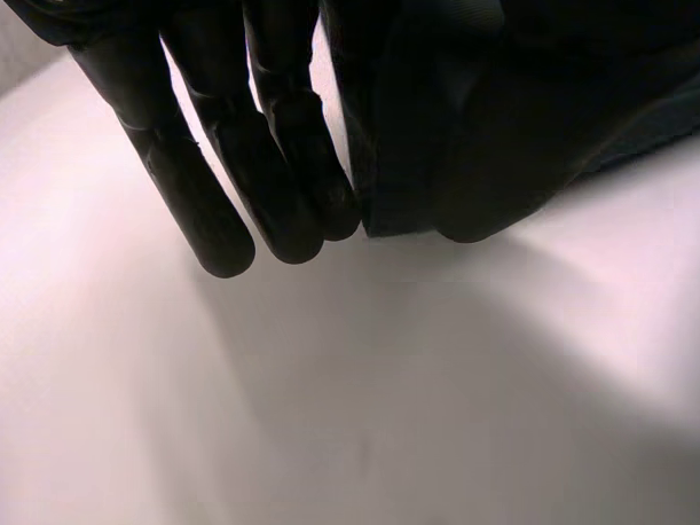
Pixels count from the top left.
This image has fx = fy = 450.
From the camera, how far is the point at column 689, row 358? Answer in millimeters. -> Around 94 millimeters.
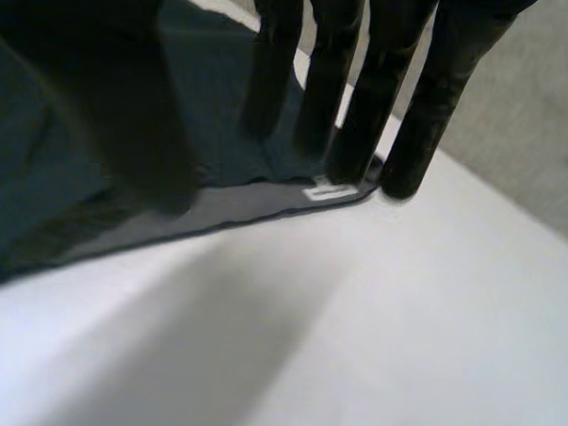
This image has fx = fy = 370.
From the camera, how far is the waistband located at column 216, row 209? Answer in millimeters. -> Around 327 millimeters.
